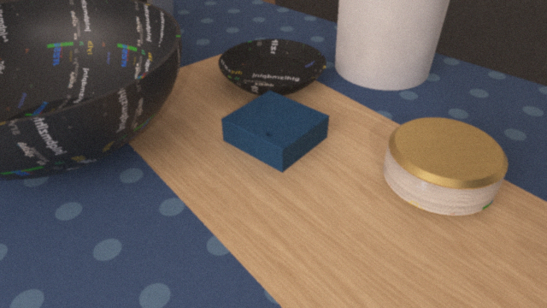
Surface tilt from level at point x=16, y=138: 85 deg
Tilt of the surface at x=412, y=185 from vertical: 0 deg
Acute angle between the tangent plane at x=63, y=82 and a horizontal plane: 37 deg
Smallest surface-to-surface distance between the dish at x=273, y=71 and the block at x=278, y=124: 1.1 centimeters
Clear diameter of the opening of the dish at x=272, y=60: 11.3 centimeters
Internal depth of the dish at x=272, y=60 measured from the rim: 1.6 centimeters
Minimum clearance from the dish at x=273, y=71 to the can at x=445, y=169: 11.6 centimeters
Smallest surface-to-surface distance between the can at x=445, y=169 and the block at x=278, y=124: 5.8 centimeters
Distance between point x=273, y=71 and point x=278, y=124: 13.5 centimeters
